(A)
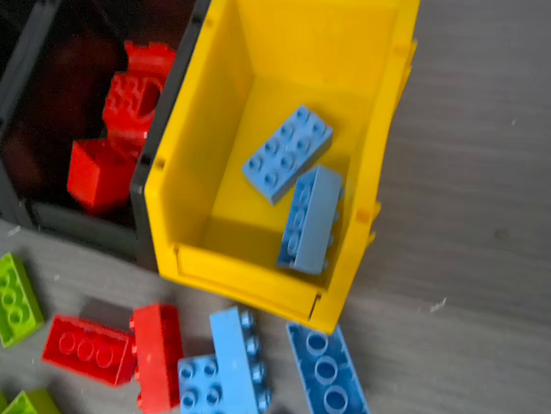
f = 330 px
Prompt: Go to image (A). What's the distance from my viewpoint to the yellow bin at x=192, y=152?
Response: around 20.5 centimeters

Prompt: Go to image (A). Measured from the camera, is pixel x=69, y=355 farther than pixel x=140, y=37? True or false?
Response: false

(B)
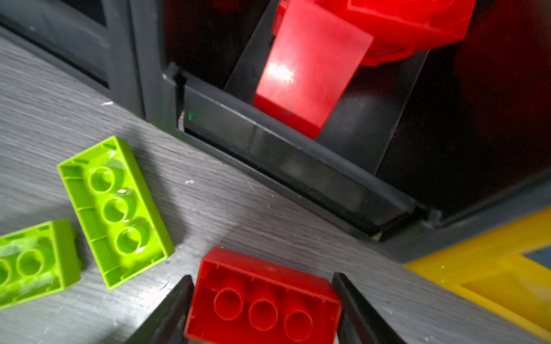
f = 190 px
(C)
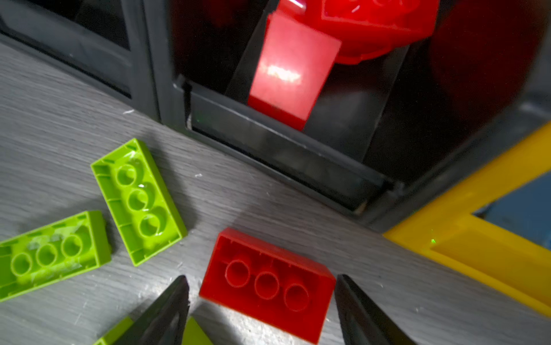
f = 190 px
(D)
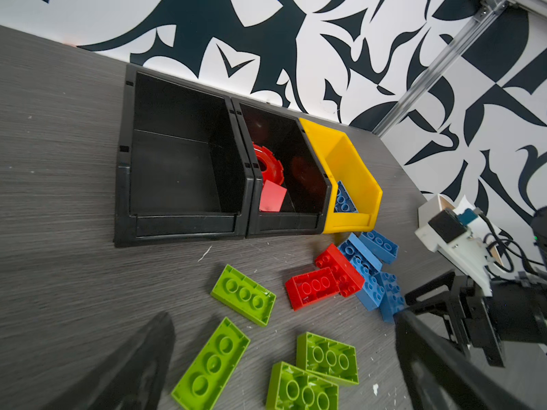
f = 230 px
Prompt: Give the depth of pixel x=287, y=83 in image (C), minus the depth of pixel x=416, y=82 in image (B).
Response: -2.3 centimeters

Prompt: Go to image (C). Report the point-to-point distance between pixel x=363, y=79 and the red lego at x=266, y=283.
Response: around 13.1 centimeters

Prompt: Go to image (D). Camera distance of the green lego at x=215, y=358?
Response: around 20.5 centimeters

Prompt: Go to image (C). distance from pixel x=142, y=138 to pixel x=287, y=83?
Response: around 10.4 centimeters

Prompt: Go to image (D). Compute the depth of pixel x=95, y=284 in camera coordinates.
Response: around 20.4 centimeters

